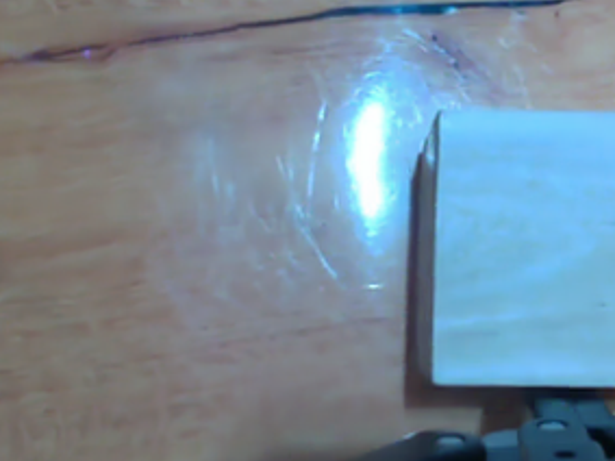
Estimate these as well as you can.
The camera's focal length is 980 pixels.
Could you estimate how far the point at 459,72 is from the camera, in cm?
26.3 cm.
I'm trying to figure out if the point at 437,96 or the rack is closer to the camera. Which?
Rack not found.
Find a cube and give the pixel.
574,244
